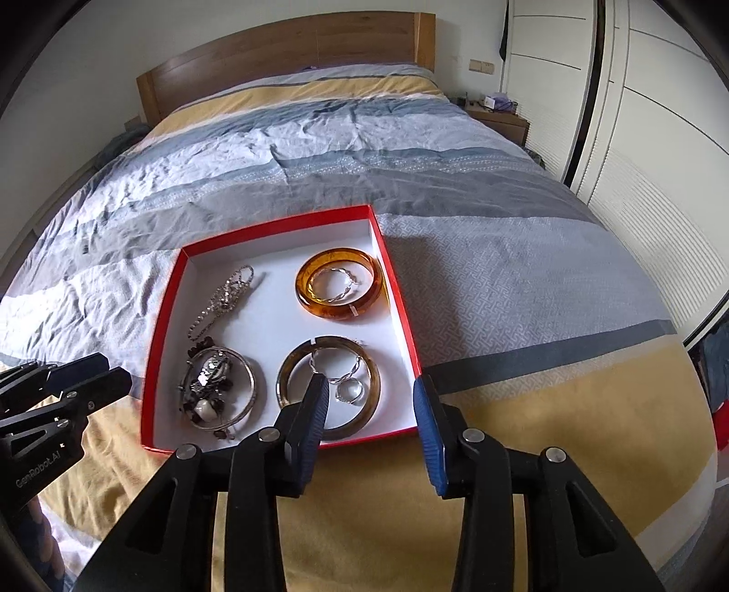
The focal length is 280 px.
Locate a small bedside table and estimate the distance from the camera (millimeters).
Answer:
(501,116), 1138 millimeters

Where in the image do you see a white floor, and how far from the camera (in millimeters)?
[272, 311], 235 millimeters

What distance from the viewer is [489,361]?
0.20 metres

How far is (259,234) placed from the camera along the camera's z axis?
0.26m

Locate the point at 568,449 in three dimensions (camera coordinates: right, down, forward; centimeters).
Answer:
(14.1, 9.9, 14.5)

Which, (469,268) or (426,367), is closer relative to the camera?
(426,367)

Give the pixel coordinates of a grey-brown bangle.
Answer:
[373, 383]

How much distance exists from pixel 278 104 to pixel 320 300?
3.666 ft

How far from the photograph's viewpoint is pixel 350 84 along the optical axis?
945 mm

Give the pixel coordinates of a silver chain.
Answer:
(223,296)

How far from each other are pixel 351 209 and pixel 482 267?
13.7cm

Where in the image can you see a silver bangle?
[218,387]

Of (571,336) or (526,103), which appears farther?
(526,103)

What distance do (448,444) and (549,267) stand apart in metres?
0.26

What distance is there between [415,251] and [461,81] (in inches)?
69.61

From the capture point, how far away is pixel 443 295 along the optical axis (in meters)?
0.23

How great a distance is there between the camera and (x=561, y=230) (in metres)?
0.30

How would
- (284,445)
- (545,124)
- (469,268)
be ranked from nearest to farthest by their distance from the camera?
(284,445) → (469,268) → (545,124)

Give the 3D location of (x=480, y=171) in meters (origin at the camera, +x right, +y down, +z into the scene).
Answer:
(0.183, -0.231, 0.404)

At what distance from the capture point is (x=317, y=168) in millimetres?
418

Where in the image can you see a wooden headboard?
[283, 59]

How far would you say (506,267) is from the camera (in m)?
0.26

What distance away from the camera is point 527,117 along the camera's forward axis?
1.13 metres
